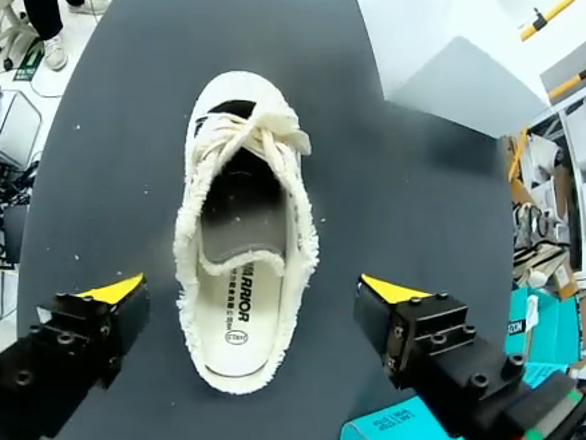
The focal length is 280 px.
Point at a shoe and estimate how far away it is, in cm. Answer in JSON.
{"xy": [246, 245], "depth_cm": 16.0}
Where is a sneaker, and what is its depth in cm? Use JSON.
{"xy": [95, 6], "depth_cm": 109.1}
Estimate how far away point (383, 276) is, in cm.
26.0
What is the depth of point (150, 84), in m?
0.260
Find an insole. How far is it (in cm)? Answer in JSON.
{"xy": [237, 300], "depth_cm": 20.4}
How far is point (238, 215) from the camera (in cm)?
17.3
